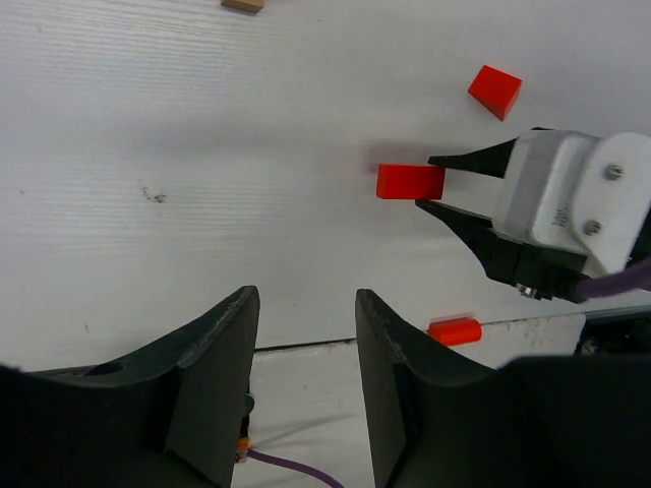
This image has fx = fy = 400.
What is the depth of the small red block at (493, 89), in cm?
32.3
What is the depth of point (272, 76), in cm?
28.1
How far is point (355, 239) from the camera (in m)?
0.35
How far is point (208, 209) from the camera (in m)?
0.30
